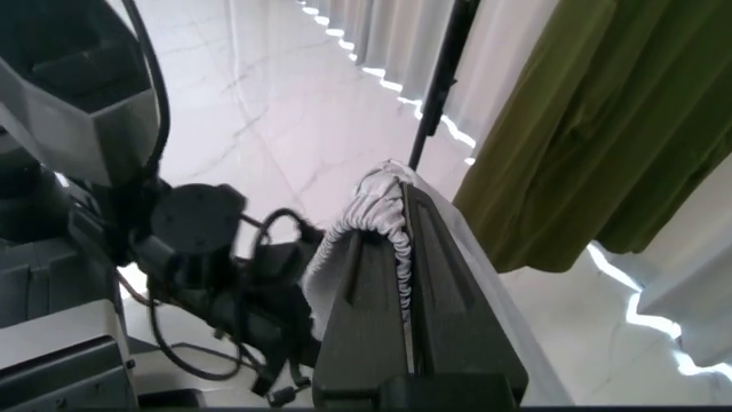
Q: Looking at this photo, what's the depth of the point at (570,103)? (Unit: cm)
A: About 42.1 centimeters
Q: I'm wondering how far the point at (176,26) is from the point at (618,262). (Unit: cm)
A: About 245.7 centimeters
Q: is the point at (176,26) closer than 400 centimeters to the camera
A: Yes
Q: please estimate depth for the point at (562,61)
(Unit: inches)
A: About 15.1 inches
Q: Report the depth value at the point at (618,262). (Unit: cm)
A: About 122.2 centimeters
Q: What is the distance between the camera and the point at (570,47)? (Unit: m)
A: About 0.373 meters
